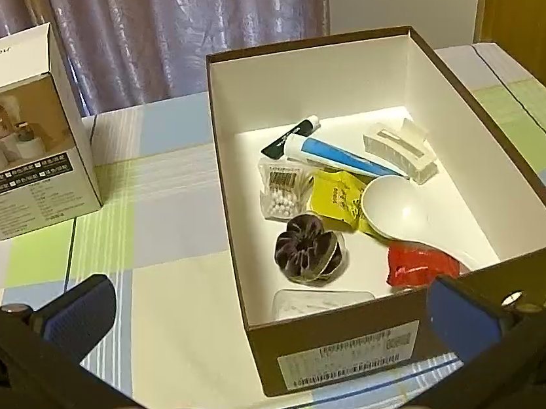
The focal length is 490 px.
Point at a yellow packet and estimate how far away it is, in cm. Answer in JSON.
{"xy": [336, 196], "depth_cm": 46.2}
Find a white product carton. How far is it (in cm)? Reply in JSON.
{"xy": [15, 143], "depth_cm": 42.3}
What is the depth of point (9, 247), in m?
0.479
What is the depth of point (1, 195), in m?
0.451
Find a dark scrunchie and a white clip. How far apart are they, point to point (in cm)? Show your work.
Dark scrunchie: at (309, 249), depth: about 41.3 cm
White clip: at (402, 150), depth: about 50.7 cm
Difference in the image plane: about 13.8 cm
Depth difference = 50.7 - 41.3 = 9.4 cm
Straight-line distance = sqrt(difference in the image plane^2 + depth difference^2) = sqrt(13.8^2 + 9.4^2) = 16.7 cm
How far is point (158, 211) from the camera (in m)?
0.507
